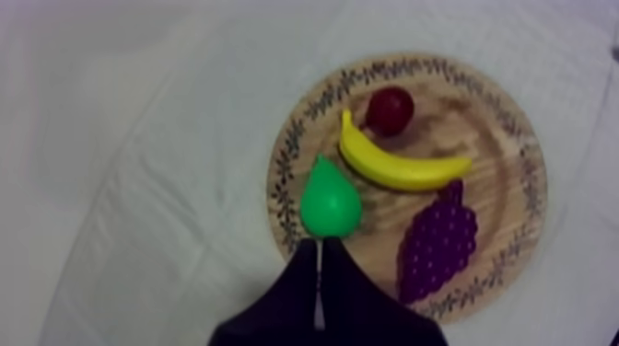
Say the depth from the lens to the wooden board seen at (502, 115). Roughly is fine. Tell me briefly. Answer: Around 37 centimetres.
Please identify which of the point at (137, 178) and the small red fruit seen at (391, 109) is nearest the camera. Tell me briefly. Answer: the small red fruit seen at (391, 109)
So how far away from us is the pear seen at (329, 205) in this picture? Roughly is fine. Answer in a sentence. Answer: I'd estimate 35 centimetres.
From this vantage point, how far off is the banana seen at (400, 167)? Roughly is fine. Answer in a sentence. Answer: It's about 36 centimetres away.
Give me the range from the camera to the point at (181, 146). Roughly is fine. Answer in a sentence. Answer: Its depth is about 48 centimetres.
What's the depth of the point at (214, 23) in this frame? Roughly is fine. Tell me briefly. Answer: 51 centimetres or so.
